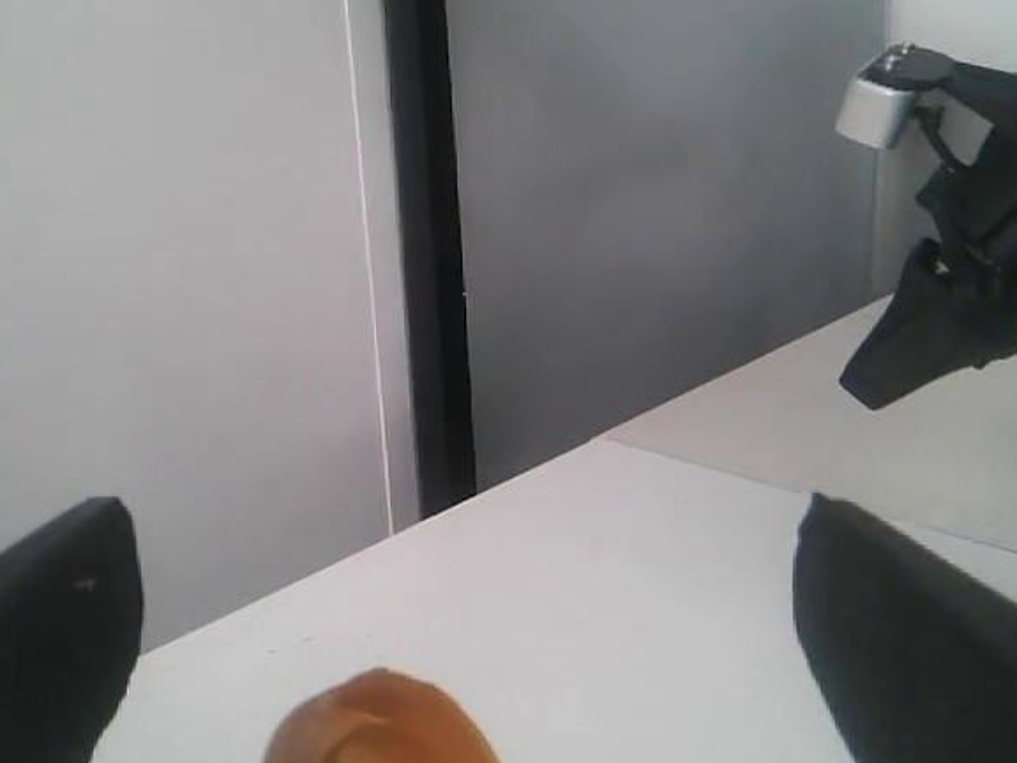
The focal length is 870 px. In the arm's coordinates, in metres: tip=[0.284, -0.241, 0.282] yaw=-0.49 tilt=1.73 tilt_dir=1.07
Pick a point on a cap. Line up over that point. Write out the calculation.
Cap: pixel (384, 742)
Going straight down, the gripper lands: below the picture
Error right in the picture: about -0.012 m
Error up in the picture: about -0.007 m, after correcting for the viewing angle (in raw pixels, the point is above the landing spot)
Picture right, in the arm's axes = (cos(yaw), sin(yaw)) = (cos(-0.49), sin(-0.49)) = (0.882, -0.471)
Picture up, in the arm's axes = (-sin(yaw), cos(yaw)) = (0.471, 0.882)
Move = error right * picture right + error up * picture up = -0.012 * (0.882, -0.471) + (-0.007) * (0.471, 0.882) = (-0.014, -0.001) m
Goal = tip + move = (0.284, -0.241) + (-0.014, -0.001) = (0.270, -0.242) m
Distance to move = sqrt((-0.014)^2 + (-0.001)^2) = 0.014 m
Lined up already (within 0.02 m)? 0.014 < 0.02, so yes
